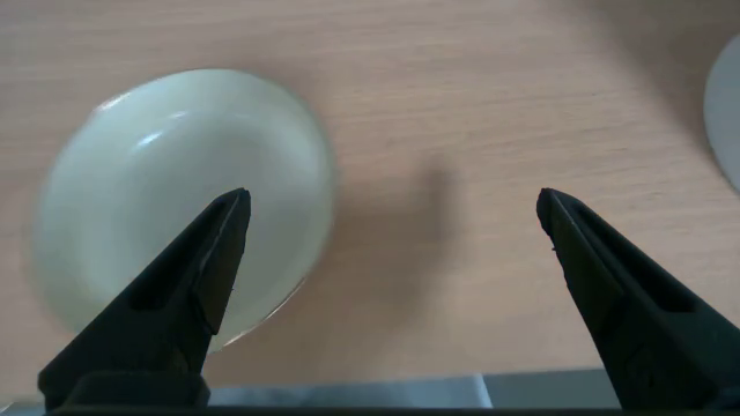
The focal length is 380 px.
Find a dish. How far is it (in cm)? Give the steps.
Position in the image: (174, 198)
Edges: (44, 184), (329, 228)
Size in pixels = sqrt((329 - 44)^2 + (228 - 184)^2) = 288 px
Actual size: about 14.2 cm
Distance = focal length * actual size / size in pixels = 380 * 14.2 / 288 = 18.7 cm
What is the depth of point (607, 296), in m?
0.086
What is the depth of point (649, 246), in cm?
16.9
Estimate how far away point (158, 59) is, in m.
0.235
